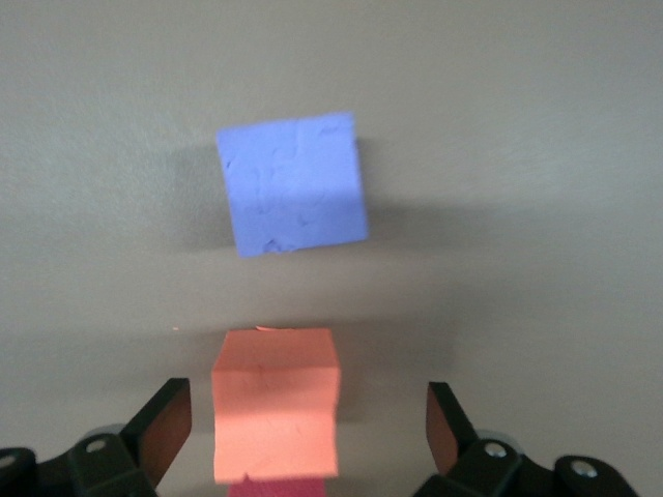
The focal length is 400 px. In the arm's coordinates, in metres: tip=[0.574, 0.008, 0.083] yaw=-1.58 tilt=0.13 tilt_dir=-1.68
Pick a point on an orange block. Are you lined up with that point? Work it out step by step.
Orange block: at (275, 377)
Spot straight below the gripper: (305, 371)
Offset right in the image ≈ -0.015 m
Offset up in the image ≈ -0.002 m
Image right, in the arm's axes = (cos(yaw), sin(yaw)) = (cos(-1.58), sin(-1.58)) = (-0.009, -1.000)
Image up, in the arm's axes = (-sin(yaw), cos(yaw)) = (1.000, -0.009)
Move = offset right · image right + offset up · image up = -0.015 · (-0.009, -1.000) + (-0.002) · (1.000, -0.009) = (-0.002, 0.015) m
Target = tip + move = (0.574, 0.008) + (-0.002, 0.015) = (0.572, 0.023) m
Length of the move = √((-0.002)² + 0.015²) = 0.015 m
Lined up (within 0.02 m)? 0.015 < 0.02, so yes
